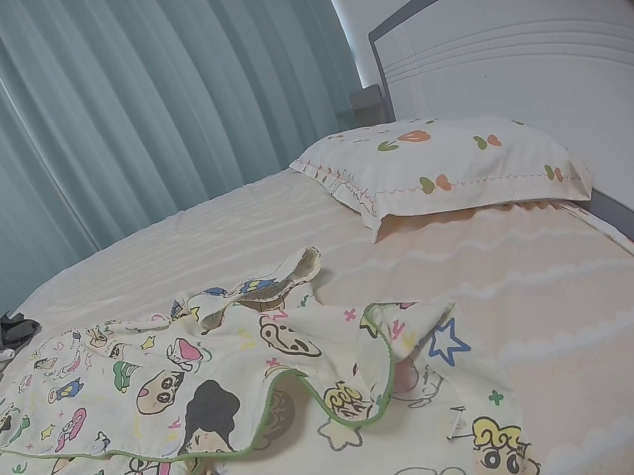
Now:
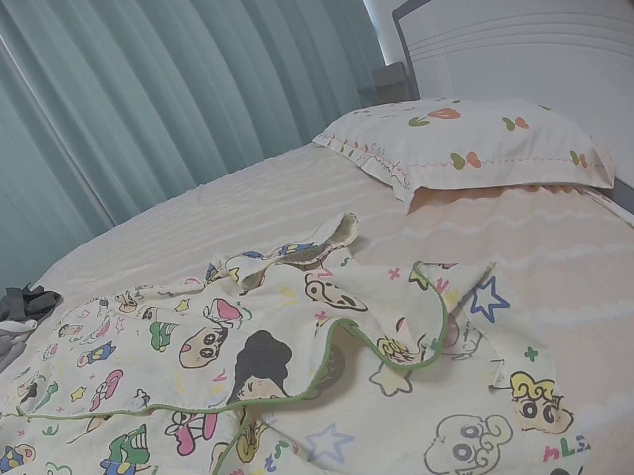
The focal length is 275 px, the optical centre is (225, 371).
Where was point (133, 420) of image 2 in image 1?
[94, 464]
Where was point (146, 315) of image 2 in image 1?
[114, 352]
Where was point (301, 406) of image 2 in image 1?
[250, 457]
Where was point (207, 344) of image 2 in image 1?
[164, 388]
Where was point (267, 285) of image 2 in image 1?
[226, 325]
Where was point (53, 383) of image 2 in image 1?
[25, 417]
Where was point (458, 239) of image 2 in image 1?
[425, 268]
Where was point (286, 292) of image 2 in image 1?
[244, 334]
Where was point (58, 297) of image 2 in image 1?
[36, 326]
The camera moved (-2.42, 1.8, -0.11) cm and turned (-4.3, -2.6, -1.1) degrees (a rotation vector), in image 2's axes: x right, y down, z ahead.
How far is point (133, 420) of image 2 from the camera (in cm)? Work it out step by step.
In image 1: (94, 464)
Lens distortion: too large to triangulate
Depth: about 21.6 cm
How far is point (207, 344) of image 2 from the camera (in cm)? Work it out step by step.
In image 1: (164, 388)
Lens distortion: small
Corrected for the turn = (164, 388) rotated by (4.3, 2.6, 1.1) degrees = (177, 366)
Shift in x = 177 - 207 = -30 px
Pixels from centre = 177 - 225 = -48 px
Depth = (focal length * move right - pixels from centre * move ahead) / shift = (275 * (-2.42) - (-48) * (-0.11)) / (-30) = (-665.5 - 5.28) / (-30) = -670.78 / (-30) = 22.4 cm
